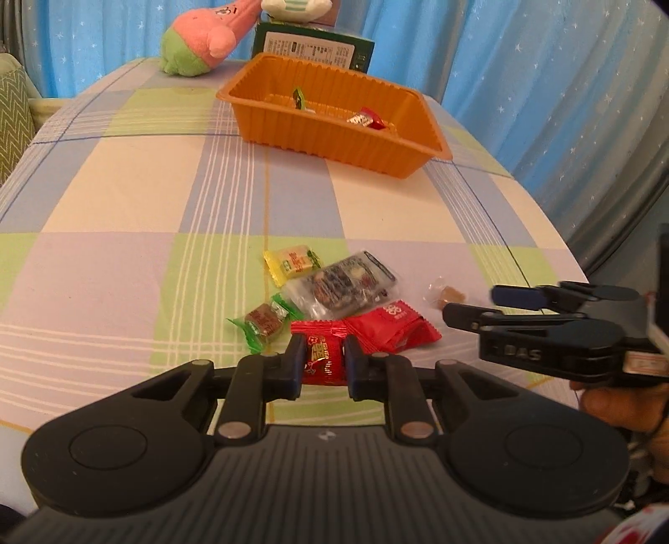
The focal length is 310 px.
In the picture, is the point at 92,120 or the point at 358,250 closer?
the point at 358,250

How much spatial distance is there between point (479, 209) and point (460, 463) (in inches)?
15.76

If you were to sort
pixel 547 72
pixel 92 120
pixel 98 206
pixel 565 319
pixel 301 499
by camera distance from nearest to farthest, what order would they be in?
pixel 301 499
pixel 565 319
pixel 98 206
pixel 92 120
pixel 547 72

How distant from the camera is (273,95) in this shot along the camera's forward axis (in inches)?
17.54

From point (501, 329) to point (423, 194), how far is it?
250 mm

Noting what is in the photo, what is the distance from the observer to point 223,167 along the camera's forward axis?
0.310m

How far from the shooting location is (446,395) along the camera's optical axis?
0.081 metres

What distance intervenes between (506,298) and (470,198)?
0.672 feet

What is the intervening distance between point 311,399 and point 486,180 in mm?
445

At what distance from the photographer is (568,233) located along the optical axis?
930 mm

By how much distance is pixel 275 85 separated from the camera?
1.433 feet

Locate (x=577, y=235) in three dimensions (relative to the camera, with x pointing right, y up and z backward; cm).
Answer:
(100.0, 11.6, -93.9)

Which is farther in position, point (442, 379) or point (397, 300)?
point (397, 300)

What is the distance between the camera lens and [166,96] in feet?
1.318

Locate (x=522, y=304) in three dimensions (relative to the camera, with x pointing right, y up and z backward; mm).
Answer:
(168, -35, -228)

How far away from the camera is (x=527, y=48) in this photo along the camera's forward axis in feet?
1.909

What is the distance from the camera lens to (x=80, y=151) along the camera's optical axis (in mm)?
277

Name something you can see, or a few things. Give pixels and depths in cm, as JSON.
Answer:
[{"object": "red candy", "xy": [320, 356], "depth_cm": 13.9}, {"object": "orange tray", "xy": [335, 121], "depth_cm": 29.9}]
